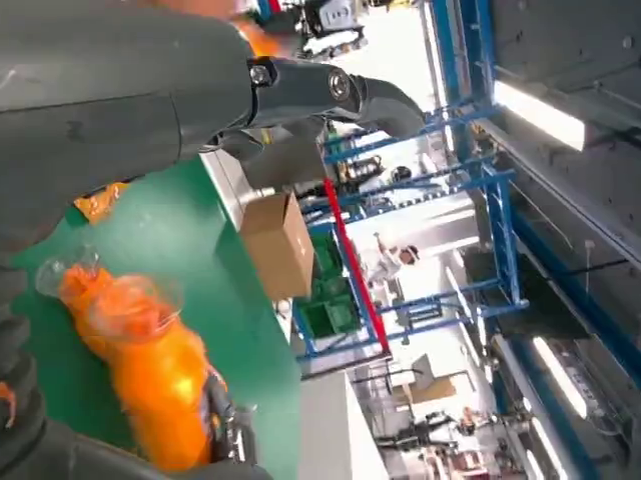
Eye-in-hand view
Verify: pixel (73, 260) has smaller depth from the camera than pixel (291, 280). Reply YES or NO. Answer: YES
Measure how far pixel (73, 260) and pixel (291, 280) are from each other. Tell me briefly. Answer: I'd say 64.2cm.
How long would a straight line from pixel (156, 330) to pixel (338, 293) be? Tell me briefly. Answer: They're about 264.7cm apart.
